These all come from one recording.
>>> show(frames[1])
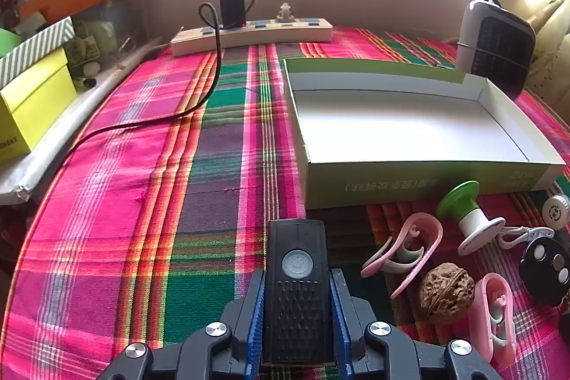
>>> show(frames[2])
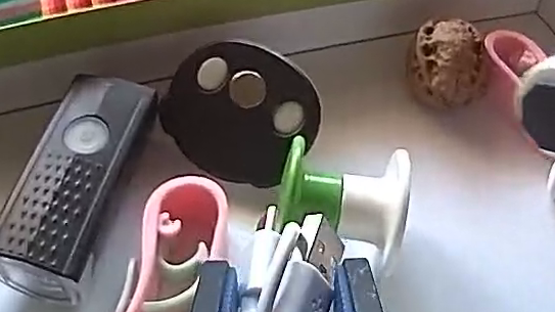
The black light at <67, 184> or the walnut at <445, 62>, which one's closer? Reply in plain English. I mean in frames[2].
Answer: Should be the black light.
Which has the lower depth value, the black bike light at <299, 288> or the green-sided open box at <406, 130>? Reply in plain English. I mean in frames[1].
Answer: The black bike light is the nearer one.
